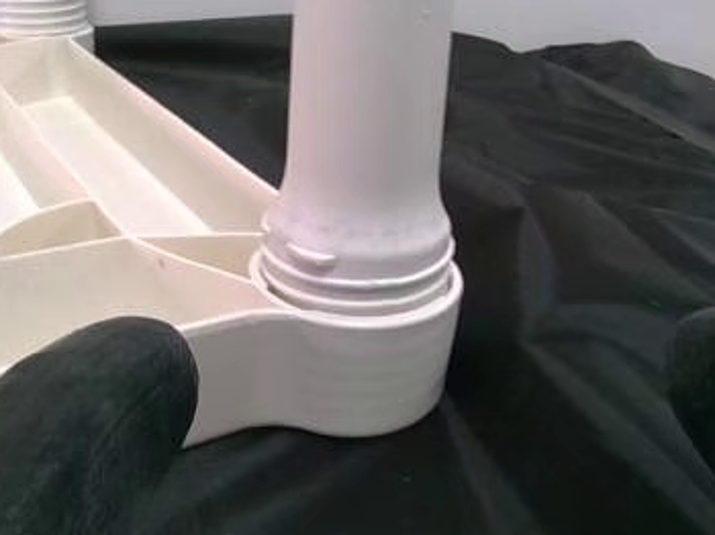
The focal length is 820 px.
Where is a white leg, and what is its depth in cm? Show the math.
Location: (358, 231)
Opposite edges: (295, 44), (448, 50)
Span in pixels = sqrt((448 - 295)^2 + (50 - 44)^2) = 153 px
True span ≈ 3.3 cm
Distance = focal length * true span / span in pixels = 820 * 3.3 / 153 = 17.7 cm
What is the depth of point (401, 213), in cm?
18.3
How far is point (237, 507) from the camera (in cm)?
17.0
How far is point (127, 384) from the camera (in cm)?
8.0
